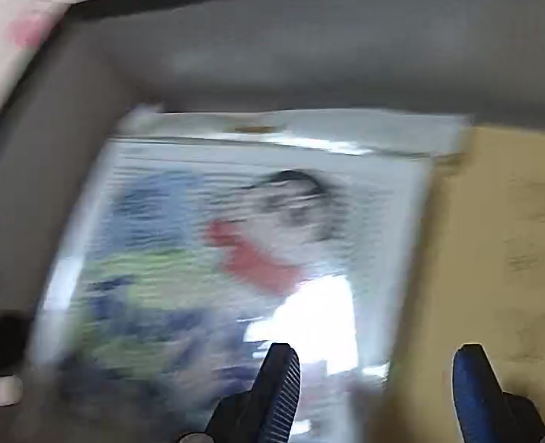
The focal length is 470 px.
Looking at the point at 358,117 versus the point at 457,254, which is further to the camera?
the point at 358,117

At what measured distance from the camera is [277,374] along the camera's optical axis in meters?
0.103

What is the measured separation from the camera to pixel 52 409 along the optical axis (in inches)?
7.90

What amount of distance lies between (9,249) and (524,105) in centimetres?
27.0

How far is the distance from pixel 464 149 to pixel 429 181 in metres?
0.023

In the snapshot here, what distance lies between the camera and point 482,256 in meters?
0.163

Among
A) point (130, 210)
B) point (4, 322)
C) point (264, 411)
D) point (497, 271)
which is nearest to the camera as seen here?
point (264, 411)

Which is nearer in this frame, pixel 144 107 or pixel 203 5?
pixel 203 5

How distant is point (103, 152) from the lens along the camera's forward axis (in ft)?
0.852

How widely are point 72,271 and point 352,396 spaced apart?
0.156 meters

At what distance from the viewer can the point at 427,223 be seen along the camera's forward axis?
17.6 cm

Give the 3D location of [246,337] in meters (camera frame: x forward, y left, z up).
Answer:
(0.172, 0.011, -0.043)

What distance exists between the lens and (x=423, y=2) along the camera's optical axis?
0.164 metres

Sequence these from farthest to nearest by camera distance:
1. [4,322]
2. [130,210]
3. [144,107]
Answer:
[144,107]
[130,210]
[4,322]

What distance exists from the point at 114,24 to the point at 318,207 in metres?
0.164

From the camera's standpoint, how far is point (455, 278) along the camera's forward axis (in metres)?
0.164

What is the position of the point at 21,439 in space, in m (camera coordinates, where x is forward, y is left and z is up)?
(0.199, 0.135, -0.107)

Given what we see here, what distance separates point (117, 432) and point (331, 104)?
0.188 metres

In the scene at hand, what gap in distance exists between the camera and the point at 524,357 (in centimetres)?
14.3

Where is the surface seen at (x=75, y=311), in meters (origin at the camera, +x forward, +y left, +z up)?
(0.217, 0.100, -0.043)

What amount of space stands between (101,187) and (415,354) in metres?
0.181

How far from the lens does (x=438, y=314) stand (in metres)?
0.161
